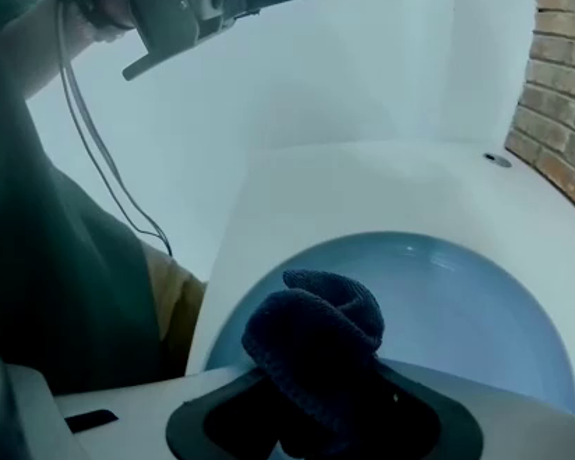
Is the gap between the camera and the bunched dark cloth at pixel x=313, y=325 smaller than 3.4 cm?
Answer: No
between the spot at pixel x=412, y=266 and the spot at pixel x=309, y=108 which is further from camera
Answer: The spot at pixel x=309, y=108
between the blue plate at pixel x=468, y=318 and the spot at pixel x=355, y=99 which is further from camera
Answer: The spot at pixel x=355, y=99
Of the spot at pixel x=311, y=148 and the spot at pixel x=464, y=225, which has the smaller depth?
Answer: The spot at pixel x=464, y=225
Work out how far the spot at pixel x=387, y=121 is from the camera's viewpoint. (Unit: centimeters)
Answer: Roughly 39.2 cm
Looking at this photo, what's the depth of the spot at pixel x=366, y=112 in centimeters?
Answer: Roughly 39.0 cm
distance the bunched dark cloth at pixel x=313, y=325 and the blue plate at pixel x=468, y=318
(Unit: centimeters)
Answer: Roughly 14.3 cm
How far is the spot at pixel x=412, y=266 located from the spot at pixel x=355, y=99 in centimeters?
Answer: Roughly 36.7 cm
